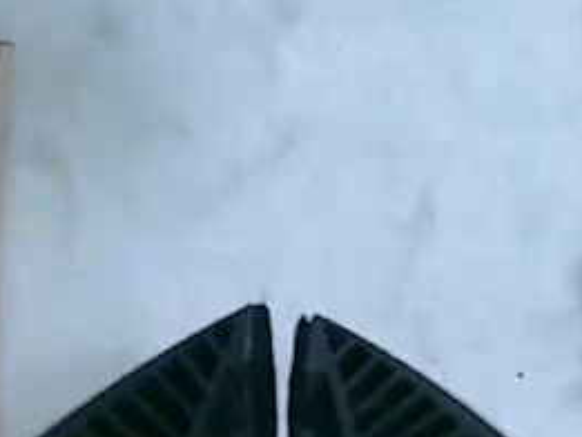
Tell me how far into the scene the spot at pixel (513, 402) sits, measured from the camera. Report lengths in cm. Close to 17 centimeters.
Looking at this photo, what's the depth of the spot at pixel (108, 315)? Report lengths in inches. Roughly 7 inches.
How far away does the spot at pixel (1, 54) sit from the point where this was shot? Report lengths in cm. I'd say 17 centimeters.
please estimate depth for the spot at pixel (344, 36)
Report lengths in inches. Its depth is about 6 inches.
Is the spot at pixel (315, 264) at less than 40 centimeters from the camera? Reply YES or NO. YES
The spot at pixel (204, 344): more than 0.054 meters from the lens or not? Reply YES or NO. YES
